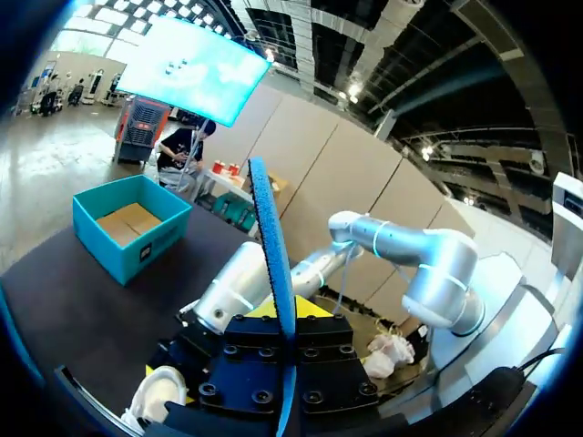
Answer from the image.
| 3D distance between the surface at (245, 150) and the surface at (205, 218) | 1.55m |
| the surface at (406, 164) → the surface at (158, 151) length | 2.62m |
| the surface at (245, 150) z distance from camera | 2.20m |
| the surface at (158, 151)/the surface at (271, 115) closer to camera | The surface at (158, 151) |
